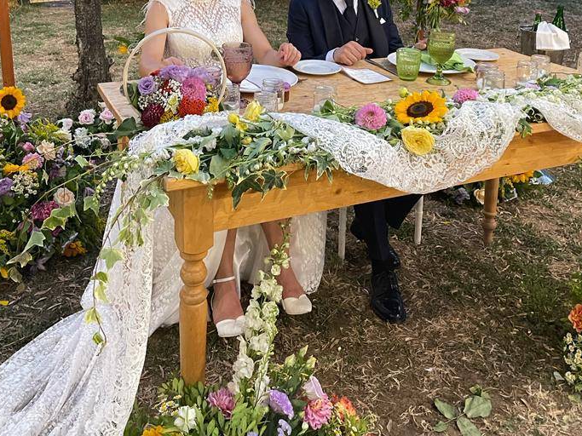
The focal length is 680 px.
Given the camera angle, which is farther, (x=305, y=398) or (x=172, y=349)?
(x=172, y=349)

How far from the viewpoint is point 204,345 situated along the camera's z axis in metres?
1.89

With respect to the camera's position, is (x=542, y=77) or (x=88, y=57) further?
(x=88, y=57)

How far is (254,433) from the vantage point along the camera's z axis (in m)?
1.60

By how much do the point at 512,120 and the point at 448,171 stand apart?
23 centimetres

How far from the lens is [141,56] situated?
8.26 ft

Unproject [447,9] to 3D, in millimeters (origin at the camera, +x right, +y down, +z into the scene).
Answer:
(617, -820, 2678)

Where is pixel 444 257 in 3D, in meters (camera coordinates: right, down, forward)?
(0.71, 0.18, 3.15)

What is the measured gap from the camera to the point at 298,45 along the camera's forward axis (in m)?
3.12

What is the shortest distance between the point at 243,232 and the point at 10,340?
3.10 feet

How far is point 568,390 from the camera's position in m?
2.31

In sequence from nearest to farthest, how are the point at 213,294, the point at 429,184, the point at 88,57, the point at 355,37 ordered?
the point at 429,184, the point at 213,294, the point at 355,37, the point at 88,57

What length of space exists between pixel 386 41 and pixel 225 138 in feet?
6.00

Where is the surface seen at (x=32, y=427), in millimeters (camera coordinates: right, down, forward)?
(-713, 580, 1861)

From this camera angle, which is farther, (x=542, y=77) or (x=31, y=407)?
(x=542, y=77)

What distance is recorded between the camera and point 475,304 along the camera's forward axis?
280 cm

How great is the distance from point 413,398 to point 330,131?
3.36ft

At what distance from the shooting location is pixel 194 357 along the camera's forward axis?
6.20 ft

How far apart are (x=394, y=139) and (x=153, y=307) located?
117 cm

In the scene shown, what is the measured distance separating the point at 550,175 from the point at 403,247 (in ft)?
4.85

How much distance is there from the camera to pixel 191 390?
72.7 inches

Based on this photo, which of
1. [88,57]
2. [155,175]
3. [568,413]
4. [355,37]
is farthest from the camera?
[88,57]

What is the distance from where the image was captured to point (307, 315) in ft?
8.76
